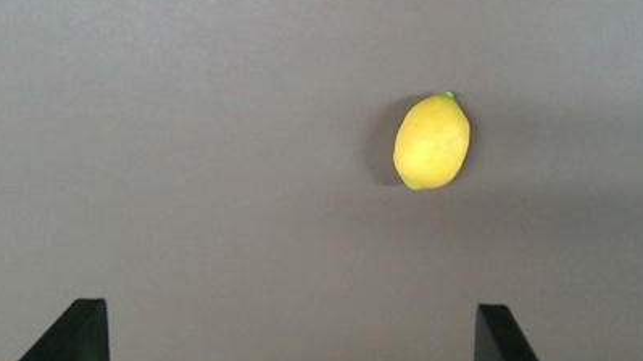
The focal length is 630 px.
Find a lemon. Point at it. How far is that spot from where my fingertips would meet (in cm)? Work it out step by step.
Where the fingertips would meet: pixel (292, 334), depth ≈ 16.4 cm
Lemon: pixel (432, 141), depth ≈ 54.4 cm
Forward = object depth - fingertip depth = 54.4 - 16.4 = 38.0 cm
Right of the fingertips ≈ 9.8 cm
Down from the fingertips ≈ -2.6 cm
Total distance = √(forward² + right² + down²) = √(38.0² + 9.8² + (-2.6)²) = 39.3 cm
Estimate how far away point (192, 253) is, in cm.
60.6
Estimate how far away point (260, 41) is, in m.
0.593
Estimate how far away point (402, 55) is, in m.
0.595
